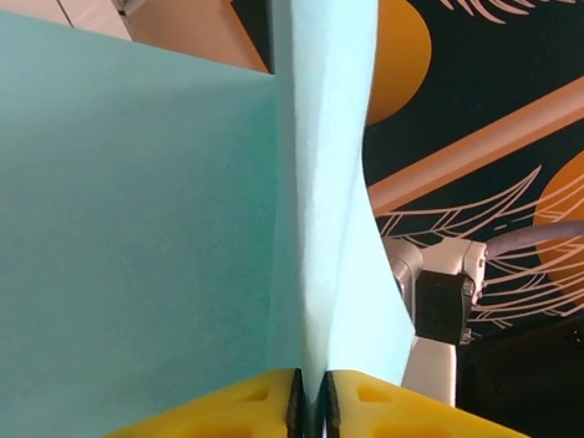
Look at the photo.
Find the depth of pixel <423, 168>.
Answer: I'd say 624 mm.
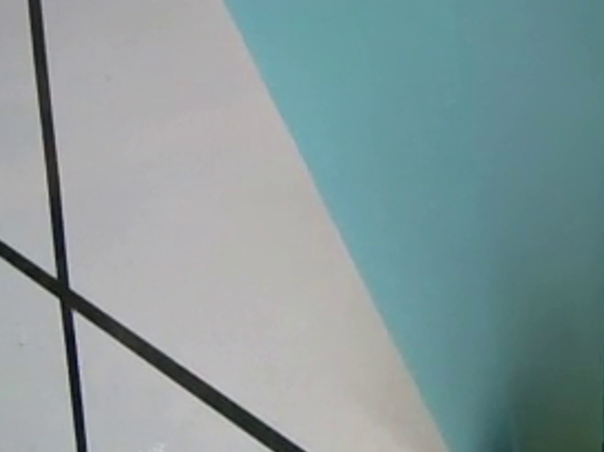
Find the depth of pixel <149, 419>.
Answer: I'd say 150 mm.
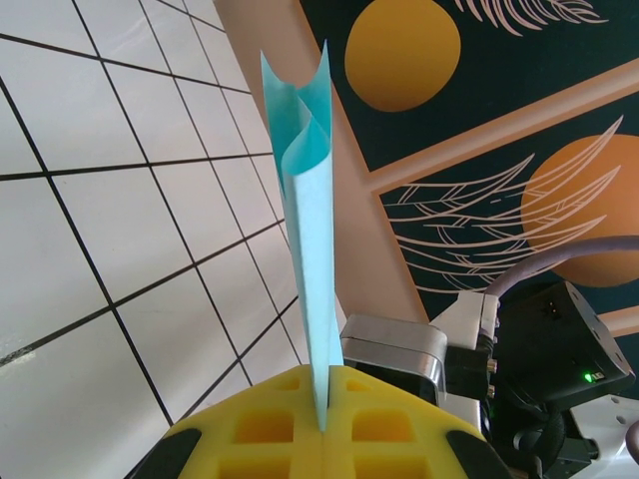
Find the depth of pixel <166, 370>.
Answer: I'd say 300 mm.
